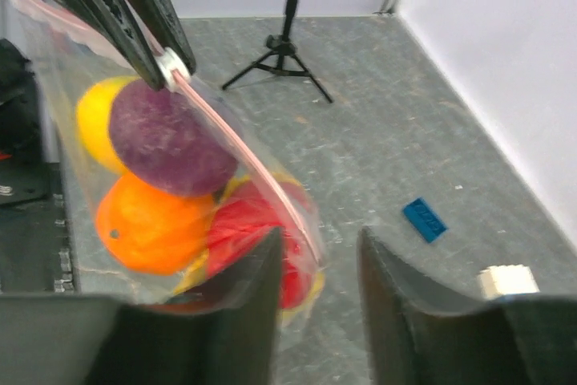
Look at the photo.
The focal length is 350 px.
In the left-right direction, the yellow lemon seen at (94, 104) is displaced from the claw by 14.5 centimeters left.
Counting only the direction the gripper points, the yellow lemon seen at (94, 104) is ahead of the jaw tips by 9.9 centimeters.
